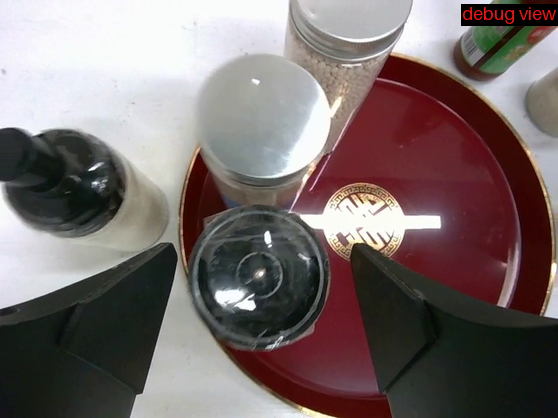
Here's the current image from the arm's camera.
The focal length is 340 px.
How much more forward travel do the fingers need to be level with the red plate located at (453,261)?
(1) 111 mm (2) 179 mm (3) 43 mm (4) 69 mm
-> (4) 69 mm
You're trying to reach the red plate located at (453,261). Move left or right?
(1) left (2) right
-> (2) right
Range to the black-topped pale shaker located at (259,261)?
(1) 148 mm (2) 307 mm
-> (1) 148 mm
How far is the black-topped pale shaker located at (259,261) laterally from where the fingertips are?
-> 1 mm to the left.
